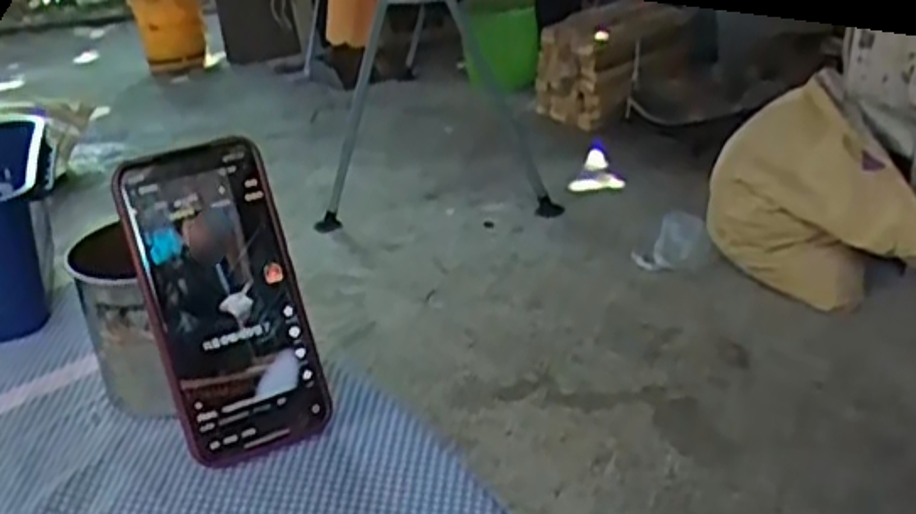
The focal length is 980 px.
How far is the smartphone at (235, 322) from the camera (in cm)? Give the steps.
Opposite edges: (178, 148), (267, 451)
Physical size parallel to the image plane ≈ 16.2 cm
Size in pixels = √((267 - 178)² + (451 - 148)²) = 316 px
Depth = focal length × physical size / size in pixels = 980 × 16.2 / 316 = 50.2 cm
